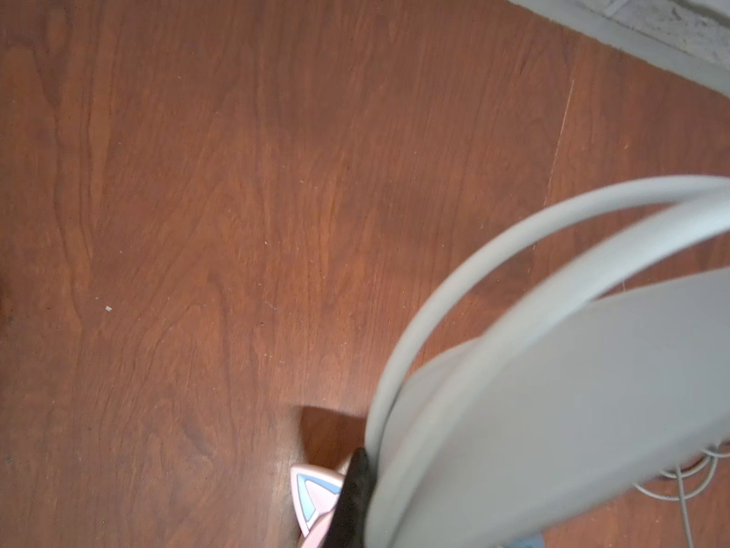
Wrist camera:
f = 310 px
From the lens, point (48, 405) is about 0.223 meters away.
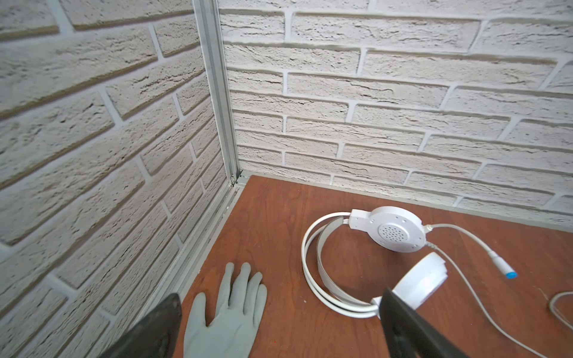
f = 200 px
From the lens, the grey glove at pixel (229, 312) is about 0.308 meters away.
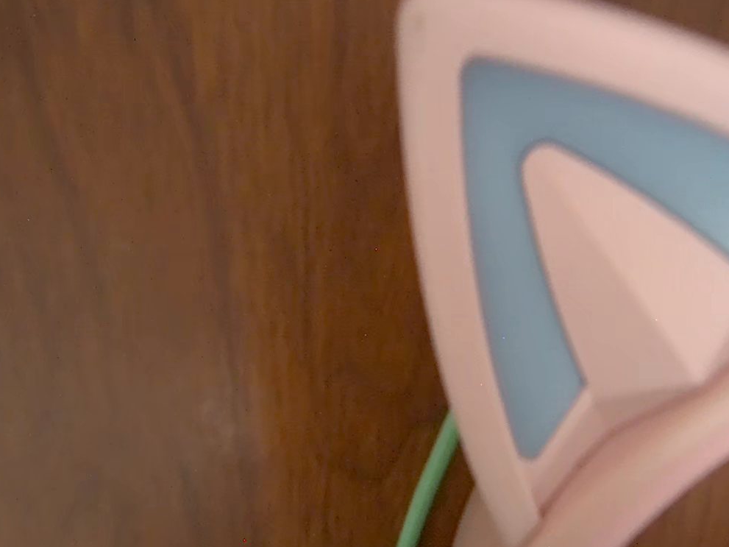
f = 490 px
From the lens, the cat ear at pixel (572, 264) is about 0.049 meters away.
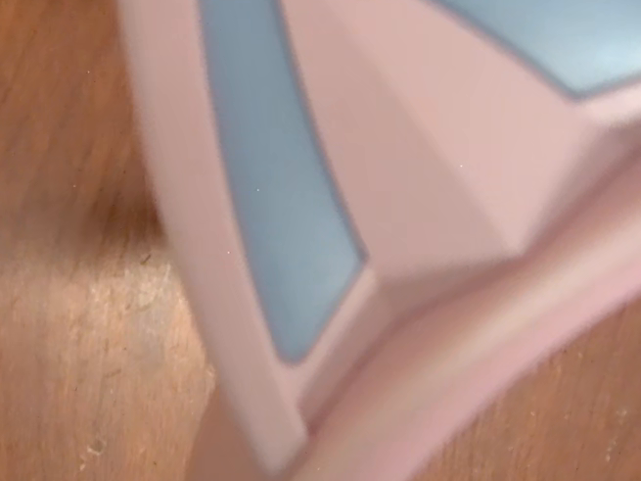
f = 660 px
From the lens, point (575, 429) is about 0.277 meters away.
